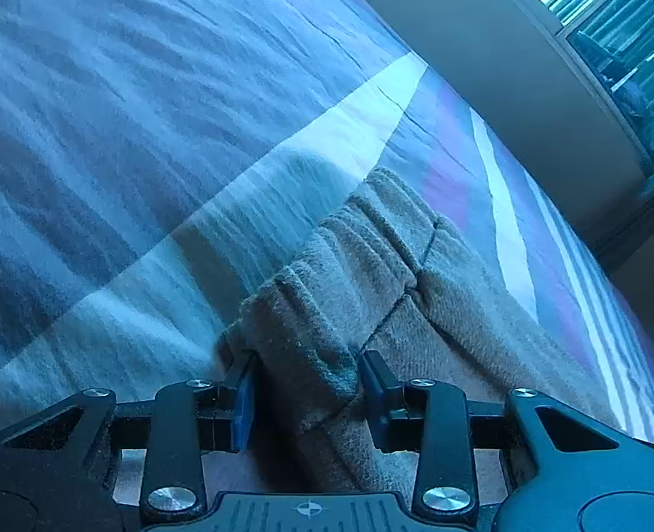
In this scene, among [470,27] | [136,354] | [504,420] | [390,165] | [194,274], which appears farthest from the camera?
[470,27]

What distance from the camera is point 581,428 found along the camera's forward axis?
8.0cm

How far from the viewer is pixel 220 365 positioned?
14.4 cm

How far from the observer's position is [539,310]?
1.423 ft

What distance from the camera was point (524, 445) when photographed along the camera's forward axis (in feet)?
0.254

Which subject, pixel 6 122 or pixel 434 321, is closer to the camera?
pixel 6 122

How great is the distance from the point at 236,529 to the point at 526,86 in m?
1.974

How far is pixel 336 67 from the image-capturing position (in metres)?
0.444

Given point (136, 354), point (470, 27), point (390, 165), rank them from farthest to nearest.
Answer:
point (470, 27) → point (390, 165) → point (136, 354)

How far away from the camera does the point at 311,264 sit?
0.505 feet

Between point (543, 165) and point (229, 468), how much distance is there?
6.576 feet

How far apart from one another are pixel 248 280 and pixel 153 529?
0.126 meters

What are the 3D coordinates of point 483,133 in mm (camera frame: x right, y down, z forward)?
(347, -290, 974)

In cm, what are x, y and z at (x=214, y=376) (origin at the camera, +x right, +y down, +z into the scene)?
(-3.4, 3.4, 14.0)

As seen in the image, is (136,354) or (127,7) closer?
(136,354)

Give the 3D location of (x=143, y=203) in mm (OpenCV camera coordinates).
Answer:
(-65, -22, 157)

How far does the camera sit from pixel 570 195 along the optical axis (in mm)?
1866

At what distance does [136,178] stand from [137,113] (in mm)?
40

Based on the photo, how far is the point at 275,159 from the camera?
243 mm

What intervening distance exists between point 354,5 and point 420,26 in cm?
91.8

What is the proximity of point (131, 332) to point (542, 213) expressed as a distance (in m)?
0.939

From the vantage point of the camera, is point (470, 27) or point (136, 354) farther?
point (470, 27)

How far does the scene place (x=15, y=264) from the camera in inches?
4.19
